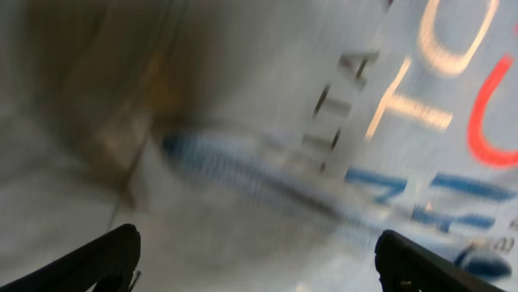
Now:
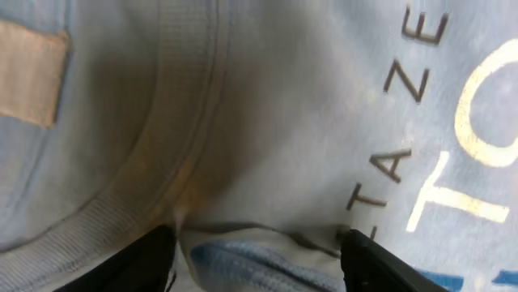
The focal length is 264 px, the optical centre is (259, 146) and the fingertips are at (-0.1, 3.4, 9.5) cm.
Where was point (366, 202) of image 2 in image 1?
[332, 105]
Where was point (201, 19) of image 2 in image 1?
out of view
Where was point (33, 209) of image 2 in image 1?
out of view
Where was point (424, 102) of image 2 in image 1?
[397, 1]
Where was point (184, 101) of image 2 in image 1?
out of view
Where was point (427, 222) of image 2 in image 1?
[384, 129]
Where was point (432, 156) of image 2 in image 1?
[397, 61]
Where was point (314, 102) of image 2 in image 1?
out of view
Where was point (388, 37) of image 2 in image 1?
out of view
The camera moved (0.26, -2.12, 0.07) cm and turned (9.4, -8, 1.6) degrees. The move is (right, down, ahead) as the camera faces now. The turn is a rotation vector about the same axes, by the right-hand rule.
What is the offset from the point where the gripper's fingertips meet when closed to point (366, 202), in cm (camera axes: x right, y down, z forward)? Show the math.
Match in image 1: (332, 105)
Lens distortion: small
With the camera's turn undone = (332, 105) rotated by (-9.4, 8, -1.6) degrees = (372, 145)
Shift in y = 145 - 202 = -57 px
Pixels from centre = 145 - 146 = -1 px
Depth = (focal length * move down - pixels from centre * move ahead) / shift = (264 * (-2.12) - (-1) * 0.07) / (-57) = (-559.68 - (-0.07)) / (-57) = -559.61 / (-57) = 9.8 cm
Right of the camera = (x - centre x) * depth / focal length = (366 - 259) * 9.8 / 264 = 4.0 cm
Down from the camera = (y - centre y) * depth / focal length = (202 - 146) * 9.8 / 264 = 2.1 cm
Offset = (right, down, depth) - fingertips = (4.0, 2.1, 9.8) - (-0.1, 3.4, 9.5) = (4.1, -1.3, 0.3) cm
Would closing now pinch that exact spot? maybe
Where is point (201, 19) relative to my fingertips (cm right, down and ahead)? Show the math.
Match in image 1: out of view, so can't triangulate
Depth by eye ~ 7.9 cm
Right of the camera = (x - centre x) * depth / focal length = (201 - 259) * 7.9 / 264 = -1.7 cm
Down from the camera = (y - centre y) * depth / focal length = (19 - 146) * 7.9 / 264 = -3.8 cm
Offset = (right, down, depth) - fingertips = (-1.7, -3.8, 7.9) - (-0.1, 3.4, 9.5) = (-1.6, -7.2, -1.6) cm
Would closing now pinch that exact spot? no
